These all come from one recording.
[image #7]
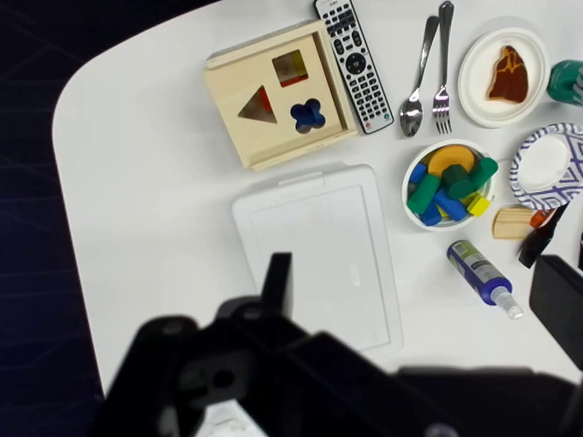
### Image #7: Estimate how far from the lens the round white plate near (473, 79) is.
About 26.4 in from the camera.

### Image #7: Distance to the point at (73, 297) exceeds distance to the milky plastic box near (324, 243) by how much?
It's 37.4 in farther away.

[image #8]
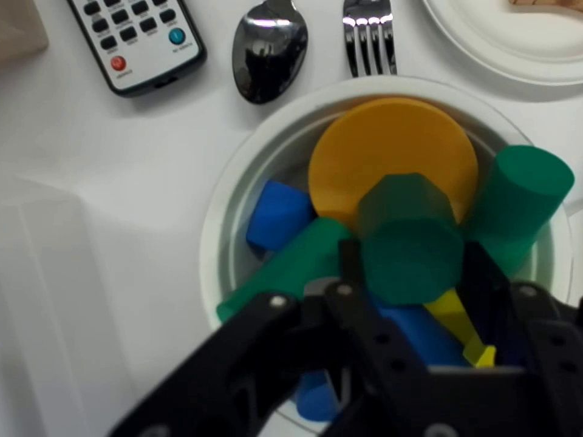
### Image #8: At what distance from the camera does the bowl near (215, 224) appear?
The bowl near (215, 224) sits about 7.1 in away.

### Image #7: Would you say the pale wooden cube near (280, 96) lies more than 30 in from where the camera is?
Nope.

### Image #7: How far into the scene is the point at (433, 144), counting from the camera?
That's 28.0 in.

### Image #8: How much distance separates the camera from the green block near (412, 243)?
Maybe 6.0 in.

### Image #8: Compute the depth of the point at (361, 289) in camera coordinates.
Looks like 4.9 in.

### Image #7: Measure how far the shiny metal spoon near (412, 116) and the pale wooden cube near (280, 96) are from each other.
About 8.8 in, straight-line.

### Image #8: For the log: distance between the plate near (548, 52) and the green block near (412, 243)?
5.9 in or so.

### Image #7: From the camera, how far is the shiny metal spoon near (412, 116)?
The depth is 26.2 in.

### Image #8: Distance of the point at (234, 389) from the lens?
Approximately 3.6 in.

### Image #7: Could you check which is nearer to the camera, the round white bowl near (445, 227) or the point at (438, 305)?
The round white bowl near (445, 227) is closer.

